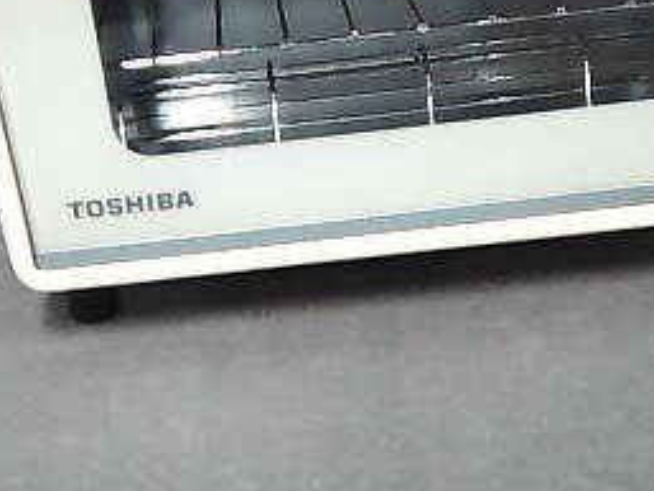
1. What's the range from the camera to the point at (24, 352) in centimeters?
40.6 cm
2. Under 64 cm from the camera, the point at (80, 329)?
yes
3. What's the distance from my viewpoint to the point at (370, 110) in centimeters?
37.6 cm
